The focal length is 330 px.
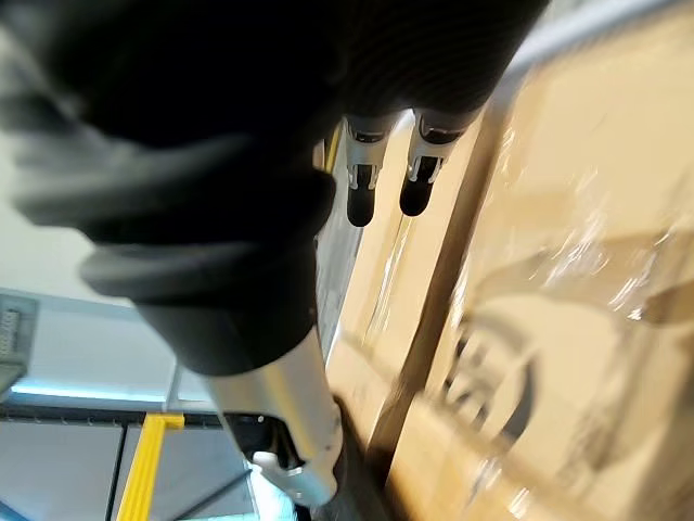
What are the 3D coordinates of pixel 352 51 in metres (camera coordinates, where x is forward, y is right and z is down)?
(0.052, 0.002, -0.035)

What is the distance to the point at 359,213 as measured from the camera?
7.08 inches

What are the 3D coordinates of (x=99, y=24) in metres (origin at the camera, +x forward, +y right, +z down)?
(0.034, -0.025, -0.026)

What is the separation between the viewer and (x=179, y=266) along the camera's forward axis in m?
0.056

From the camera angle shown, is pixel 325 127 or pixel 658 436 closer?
pixel 325 127

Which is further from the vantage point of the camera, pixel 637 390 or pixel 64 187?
pixel 637 390

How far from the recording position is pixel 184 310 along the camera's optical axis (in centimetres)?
6.1

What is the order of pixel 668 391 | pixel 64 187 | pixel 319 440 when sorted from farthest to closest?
pixel 668 391 → pixel 319 440 → pixel 64 187

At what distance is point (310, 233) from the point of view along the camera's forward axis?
6.3cm

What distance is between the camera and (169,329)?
0.065m

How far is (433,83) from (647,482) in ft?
0.628

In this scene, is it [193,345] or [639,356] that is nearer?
[193,345]

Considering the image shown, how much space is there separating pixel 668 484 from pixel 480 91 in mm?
187

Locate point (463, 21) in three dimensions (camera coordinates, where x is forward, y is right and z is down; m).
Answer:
(0.055, 0.021, -0.042)

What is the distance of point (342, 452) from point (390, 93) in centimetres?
11.5

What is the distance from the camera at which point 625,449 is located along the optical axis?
14.6 centimetres

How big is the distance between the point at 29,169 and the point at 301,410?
3.01 inches

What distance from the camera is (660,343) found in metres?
0.143

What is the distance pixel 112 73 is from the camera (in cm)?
3.8

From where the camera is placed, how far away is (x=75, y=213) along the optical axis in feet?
0.164

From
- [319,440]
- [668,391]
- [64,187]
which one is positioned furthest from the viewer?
[668,391]

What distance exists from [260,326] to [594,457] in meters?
0.178

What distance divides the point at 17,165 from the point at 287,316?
49 millimetres
